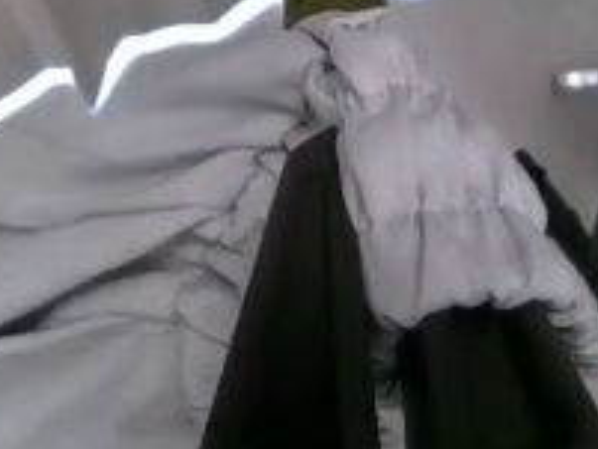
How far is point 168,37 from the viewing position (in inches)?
64.77

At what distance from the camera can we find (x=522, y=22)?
158.7 cm

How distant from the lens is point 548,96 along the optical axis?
59.05 inches

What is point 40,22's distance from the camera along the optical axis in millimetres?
1521

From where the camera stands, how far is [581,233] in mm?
1317

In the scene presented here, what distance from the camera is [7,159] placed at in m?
1.555

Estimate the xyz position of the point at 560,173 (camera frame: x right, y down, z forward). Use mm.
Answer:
(384, -75, 1420)

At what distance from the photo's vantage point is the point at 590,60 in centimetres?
153.2

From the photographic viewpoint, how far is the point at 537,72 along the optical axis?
152.8 cm

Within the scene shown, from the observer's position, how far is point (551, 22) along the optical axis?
5.186 ft
